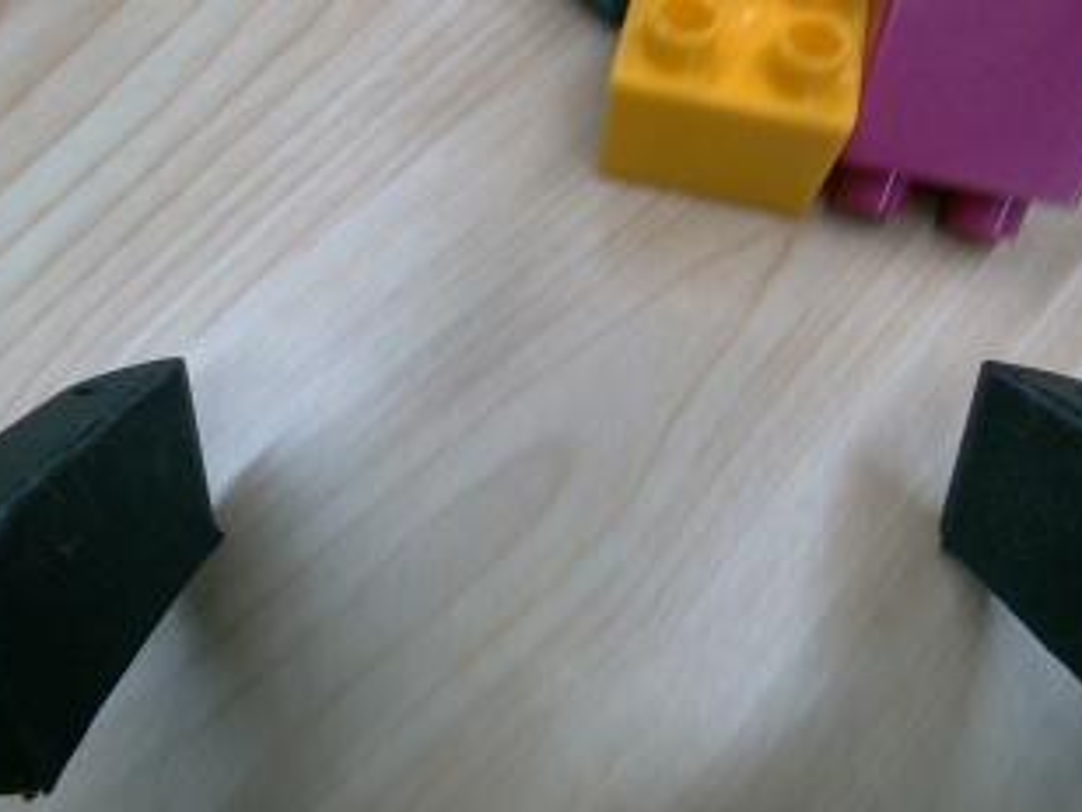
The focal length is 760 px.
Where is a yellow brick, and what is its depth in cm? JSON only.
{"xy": [733, 110], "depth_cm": 9.7}
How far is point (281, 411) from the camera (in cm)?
10.1
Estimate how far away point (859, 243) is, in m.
0.112
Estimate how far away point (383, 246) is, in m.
0.110
